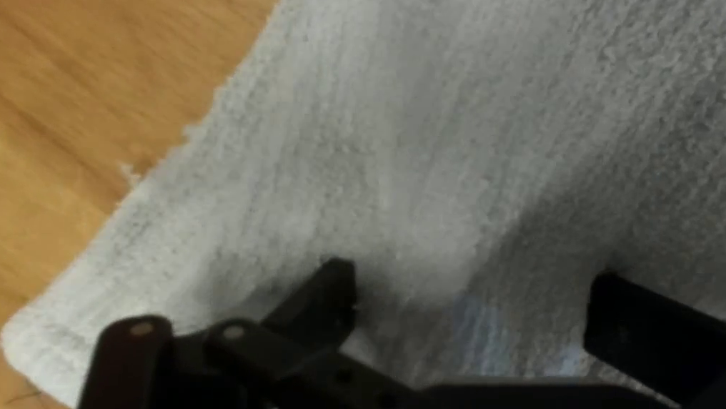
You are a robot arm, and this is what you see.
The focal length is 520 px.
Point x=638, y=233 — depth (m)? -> 0.132 m
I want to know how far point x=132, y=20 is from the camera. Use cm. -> 14.0 cm
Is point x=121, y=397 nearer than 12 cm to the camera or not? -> Yes
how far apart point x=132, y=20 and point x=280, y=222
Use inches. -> 2.6 in
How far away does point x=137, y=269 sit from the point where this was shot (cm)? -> 15.2 cm
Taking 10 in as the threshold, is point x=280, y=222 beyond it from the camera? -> No
